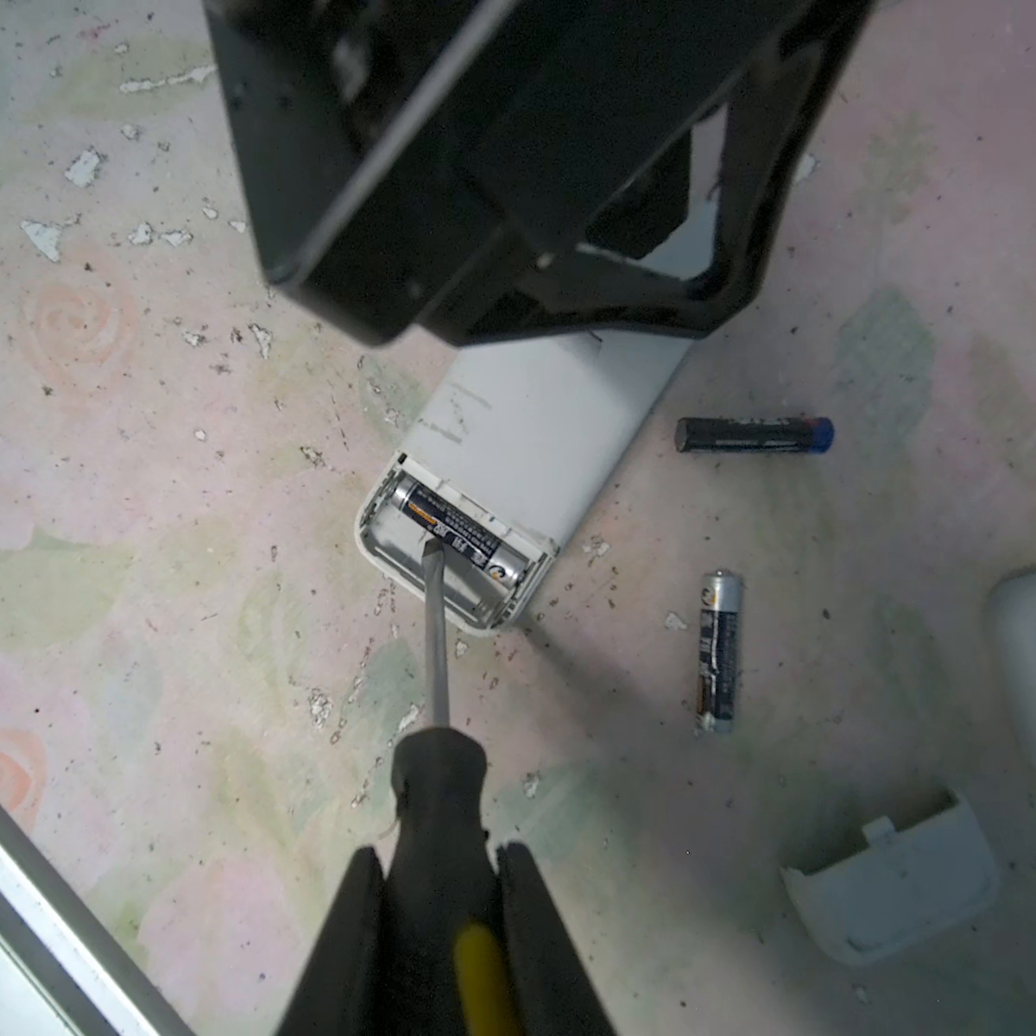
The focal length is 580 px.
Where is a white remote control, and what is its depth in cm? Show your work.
Location: (533, 430)
Endpoints: (432, 395), (595, 497)
Size in pixels = √((595 − 432)² + (497 − 395)²) = 192 px
Physical size ≈ 5.4 cm
Depth = focal length × physical size ÷ size in pixels = 580 × 5.4 ÷ 192 = 16.3 cm
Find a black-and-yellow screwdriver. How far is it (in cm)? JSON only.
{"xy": [438, 788], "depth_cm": 9.7}
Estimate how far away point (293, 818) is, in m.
0.177
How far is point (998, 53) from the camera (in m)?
0.183
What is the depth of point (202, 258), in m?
0.184
